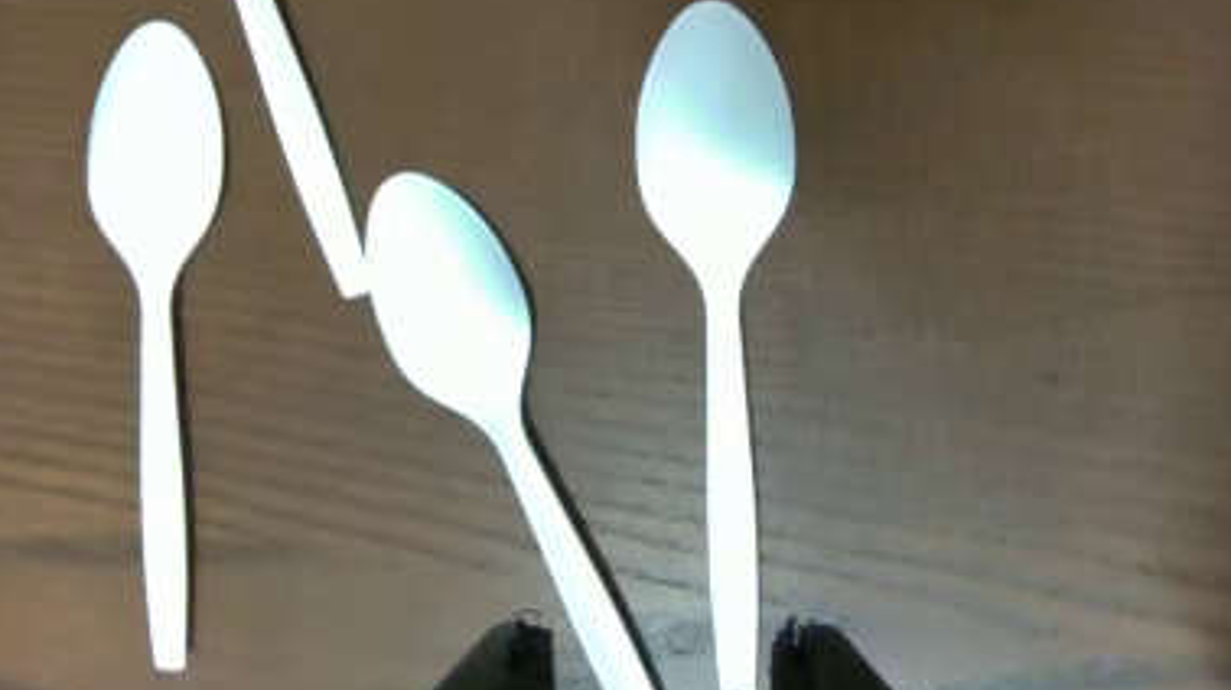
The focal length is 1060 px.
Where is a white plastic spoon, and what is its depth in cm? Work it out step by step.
Pixel: (718, 118)
Edge pixels: (714, 1), (714, 636)
Size in the image = 636 - 1 = 635 px
Actual size ≈ 15.4 cm
Distance from the camera = focal length · actual size / size in the image = 1060 · 15.4 / 635 = 25.7 cm
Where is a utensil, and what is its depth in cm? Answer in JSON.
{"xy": [451, 291], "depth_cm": 26.2}
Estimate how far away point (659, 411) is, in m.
0.259
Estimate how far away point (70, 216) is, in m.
0.277
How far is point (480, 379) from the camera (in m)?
0.263
